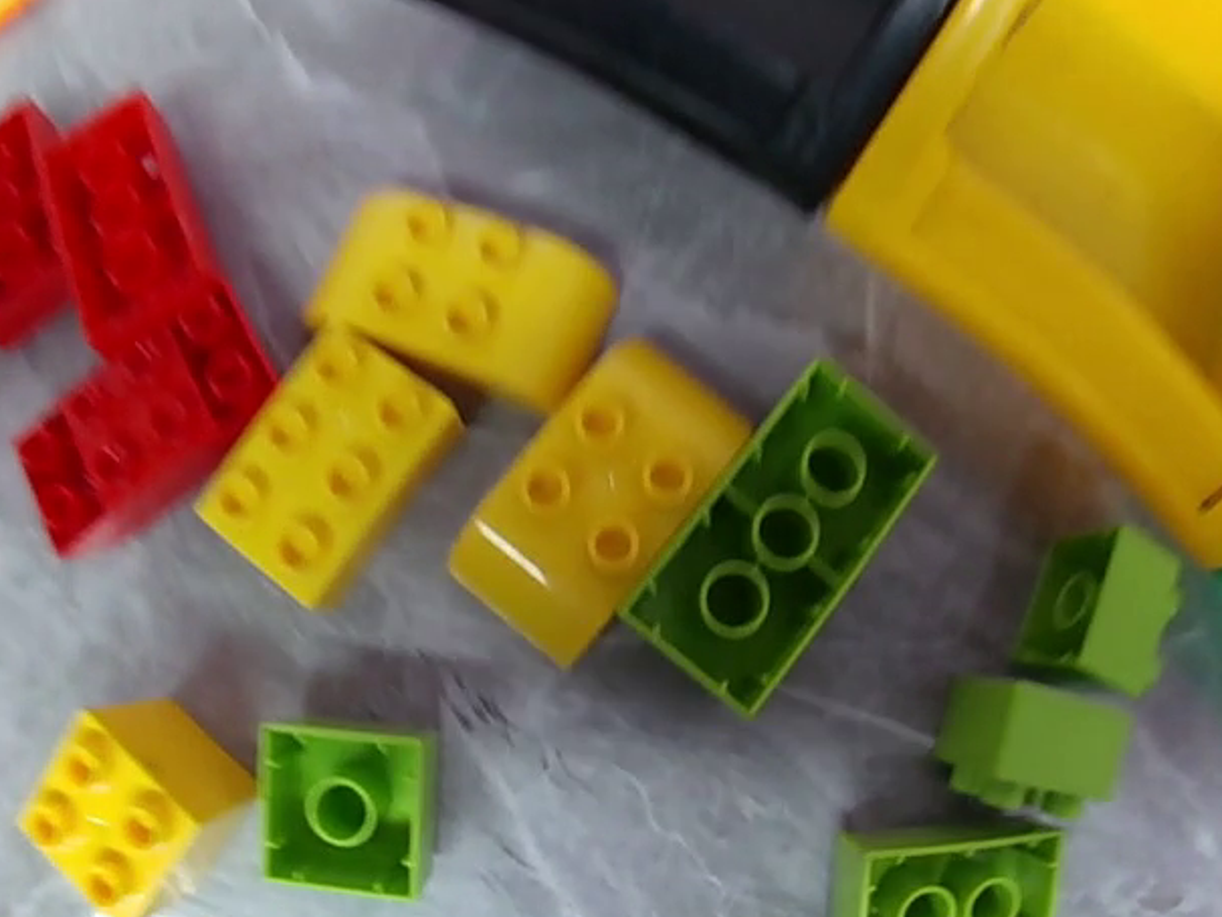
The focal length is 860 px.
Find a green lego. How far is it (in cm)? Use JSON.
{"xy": [748, 582], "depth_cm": 15.8}
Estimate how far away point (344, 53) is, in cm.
18.7
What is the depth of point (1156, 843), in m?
0.172
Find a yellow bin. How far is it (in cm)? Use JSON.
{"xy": [1113, 168], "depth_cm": 18.2}
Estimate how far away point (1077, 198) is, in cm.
18.1
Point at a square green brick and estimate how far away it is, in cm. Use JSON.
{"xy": [350, 796], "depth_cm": 15.9}
